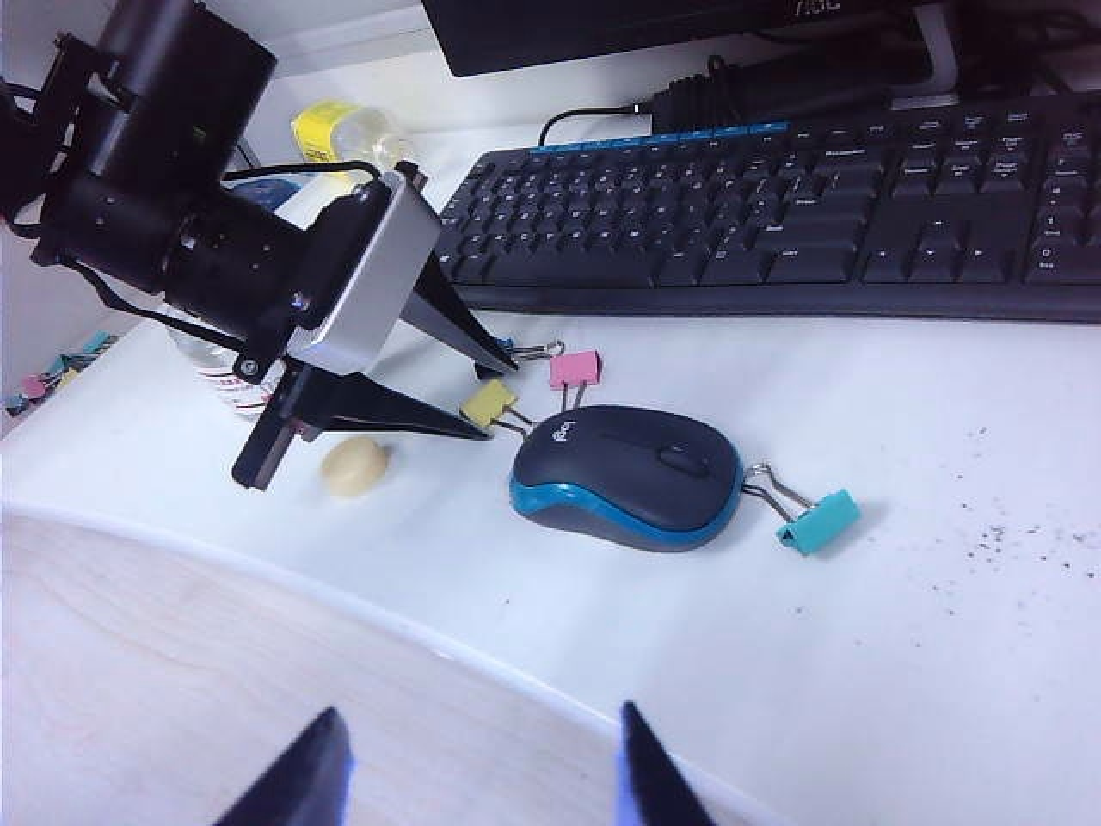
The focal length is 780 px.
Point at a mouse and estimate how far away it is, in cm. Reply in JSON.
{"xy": [637, 477], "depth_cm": 29.7}
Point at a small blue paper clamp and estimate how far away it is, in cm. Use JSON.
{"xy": [804, 532], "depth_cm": 27.5}
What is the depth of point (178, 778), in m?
0.378
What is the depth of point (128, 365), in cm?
59.8
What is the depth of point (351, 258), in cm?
26.9
